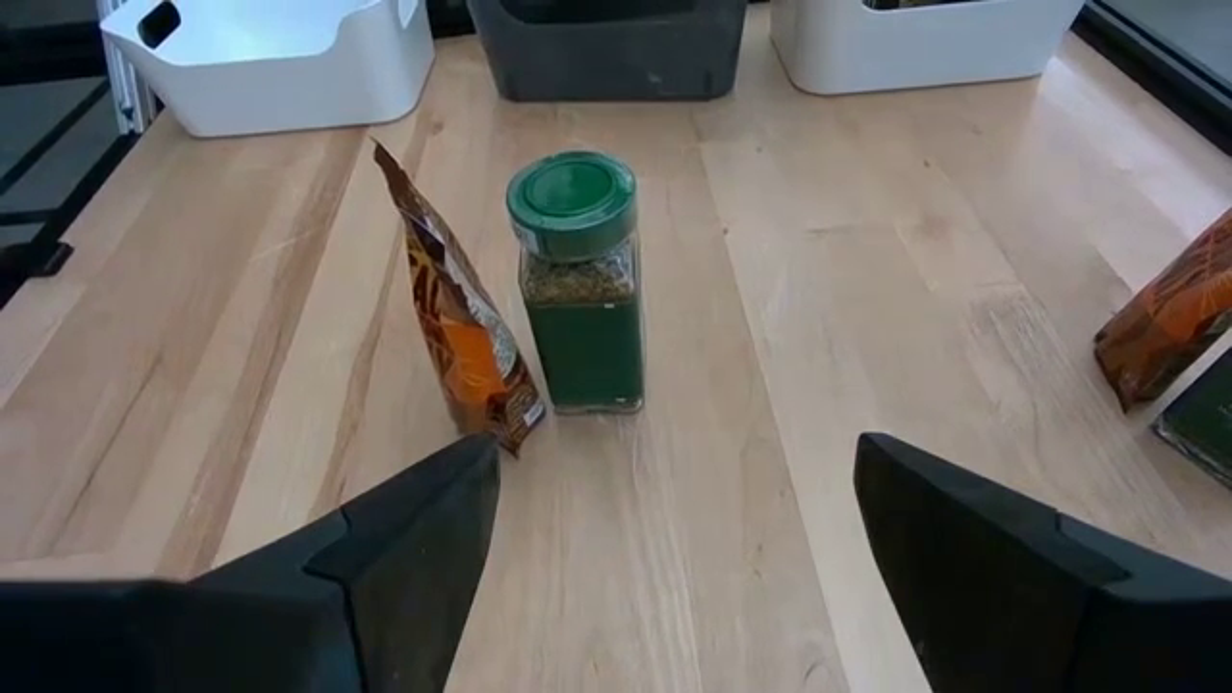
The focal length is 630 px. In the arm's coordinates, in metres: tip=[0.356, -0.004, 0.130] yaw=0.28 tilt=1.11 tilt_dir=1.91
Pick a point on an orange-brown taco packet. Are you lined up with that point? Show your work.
Orange-brown taco packet: at (489, 391)
Where the gripper would land if lowered vertically: (700, 678)
Gap right in the picture ≈ -0.071 m
Gap up in the picture ≈ 0.089 m
Picture right, in the arm's axes = (cos(yaw), sin(yaw)) = (cos(0.28), sin(0.28)) = (0.961, 0.276)
Picture up, in the arm's axes = (-sin(yaw), cos(yaw)) = (-0.276, 0.961)
Move = gap right × picture right + gap up × picture up = -0.071 × (0.961, 0.276) + 0.089 × (-0.276, 0.961) = (-0.093, 0.066) m
New position = tip + move = (0.356, -0.004) + (-0.093, 0.066) = (0.263, 0.062) m
Distance to move = √((-0.093)² + 0.066²) = 0.114 m
Lined up (within 0.02 m)? 0.114 ≥ 0.02, so no
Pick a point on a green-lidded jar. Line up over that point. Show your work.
Green-lidded jar: at (570, 199)
Where the gripper would land if lowered vertically: (700, 678)
Gap right in the picture ≈ -0.030 m
Gap up in the picture ≈ 0.119 m
Picture right, in the arm's axes = (cos(yaw), sin(yaw)) = (cos(0.28), sin(0.28)) = (0.961, 0.276)
Picture up, in the arm's axes = (-sin(yaw), cos(yaw)) = (-0.276, 0.961)
Move = gap right × picture right + gap up × picture up = -0.030 × (0.961, 0.276) + 0.119 × (-0.276, 0.961) = (-0.062, 0.106) m
New position = tip + move = (0.356, -0.004) + (-0.062, 0.106) = (0.294, 0.102) m
Distance to move = √((-0.062)² + 0.106²) = 0.123 m
Lined up already (within 0.02 m)? 0.123 ≥ 0.02, so no
